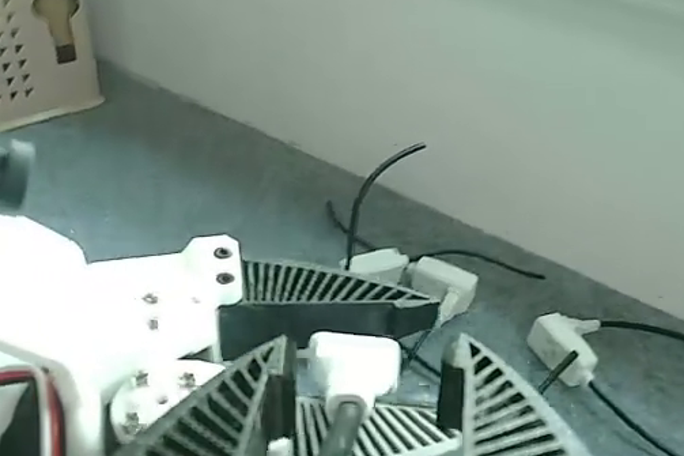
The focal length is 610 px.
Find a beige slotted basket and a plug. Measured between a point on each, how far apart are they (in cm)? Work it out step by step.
Beige slotted basket: pixel (19, 36), depth ≈ 60.5 cm
Plug: pixel (352, 362), depth ≈ 16.2 cm
Offset in the image plane ≈ 39.6 cm
Depth offset = 60.5 - 16.2 = 44.3 cm
Total distance = √(offset in the image plane² + depth offset²) = √(39.6² + 44.3²) = 59.4 cm
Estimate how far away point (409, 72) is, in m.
0.558
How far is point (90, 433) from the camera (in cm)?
12.8
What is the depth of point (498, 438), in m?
0.095
